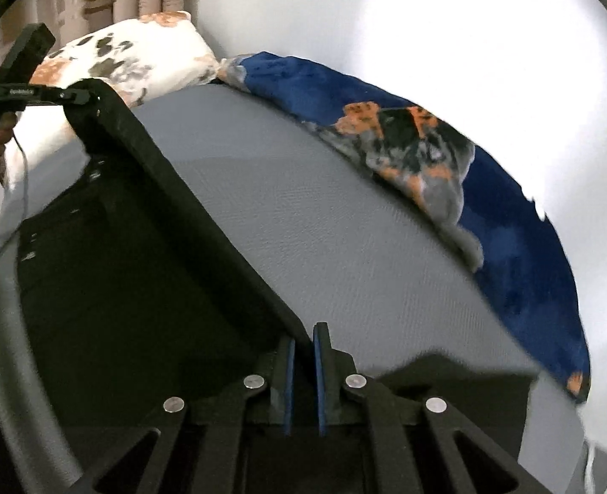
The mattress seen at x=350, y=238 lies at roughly 317 millimeters from the camera.
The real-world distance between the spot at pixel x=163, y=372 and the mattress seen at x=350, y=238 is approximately 250 millimeters.
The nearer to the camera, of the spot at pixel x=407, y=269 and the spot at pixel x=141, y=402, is the spot at pixel x=141, y=402.
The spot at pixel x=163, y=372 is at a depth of 136 millimeters.
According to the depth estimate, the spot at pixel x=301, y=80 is 376 millimeters from the camera.
